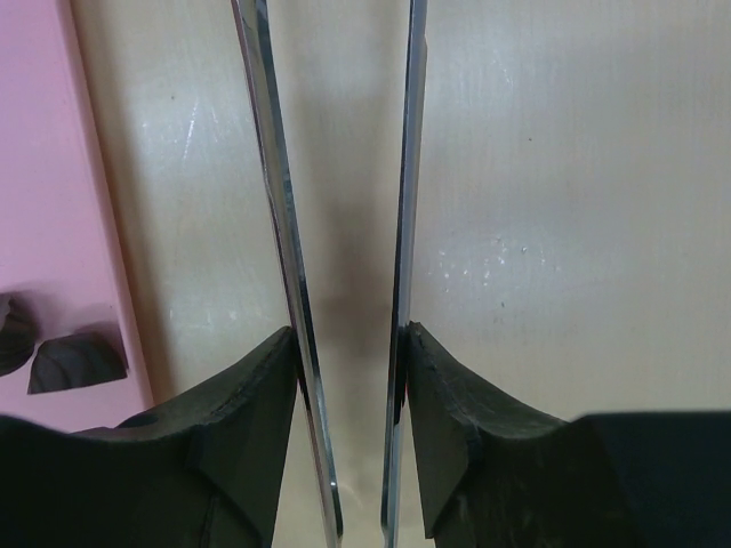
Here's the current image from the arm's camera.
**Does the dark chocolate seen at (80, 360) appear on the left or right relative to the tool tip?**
left

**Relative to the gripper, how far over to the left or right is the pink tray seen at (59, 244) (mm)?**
left by 97 millimetres

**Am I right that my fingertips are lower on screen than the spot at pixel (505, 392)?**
no

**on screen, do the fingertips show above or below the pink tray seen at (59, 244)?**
below

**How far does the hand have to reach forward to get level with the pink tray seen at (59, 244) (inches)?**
0.9 inches

